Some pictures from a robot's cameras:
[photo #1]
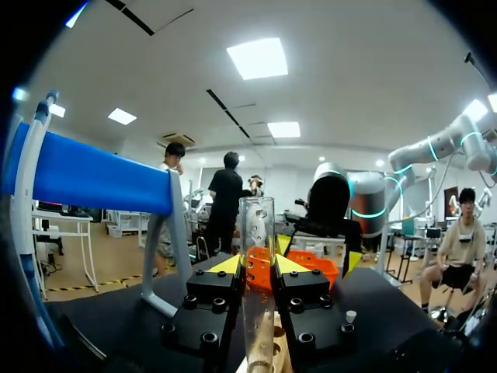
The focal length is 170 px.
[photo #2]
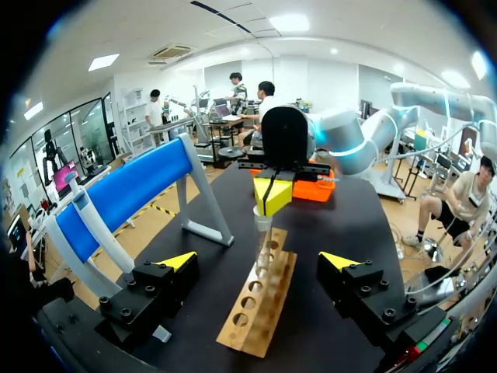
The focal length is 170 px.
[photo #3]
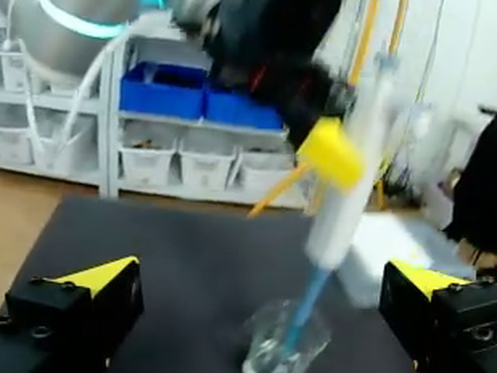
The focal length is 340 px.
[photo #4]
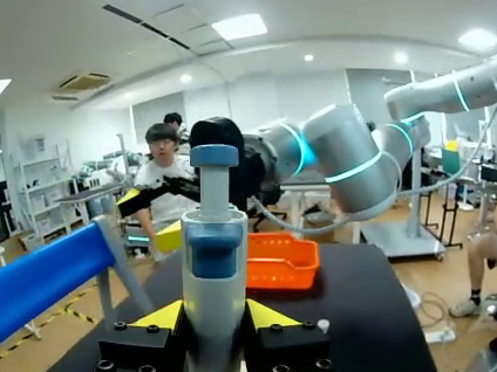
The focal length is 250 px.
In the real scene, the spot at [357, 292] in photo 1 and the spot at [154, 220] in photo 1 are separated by 1.7 ft, point to point.
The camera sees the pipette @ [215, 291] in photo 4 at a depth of 0.3 ft.
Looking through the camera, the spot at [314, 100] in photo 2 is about 13.7 ft away.
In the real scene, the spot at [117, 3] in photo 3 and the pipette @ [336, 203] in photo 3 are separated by 0.8 ft, point to point.
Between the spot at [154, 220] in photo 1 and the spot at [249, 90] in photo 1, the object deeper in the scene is the spot at [249, 90] in photo 1.
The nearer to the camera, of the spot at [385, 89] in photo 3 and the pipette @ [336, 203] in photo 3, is the spot at [385, 89] in photo 3.
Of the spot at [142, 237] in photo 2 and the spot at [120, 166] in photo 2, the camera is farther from the spot at [120, 166] in photo 2.
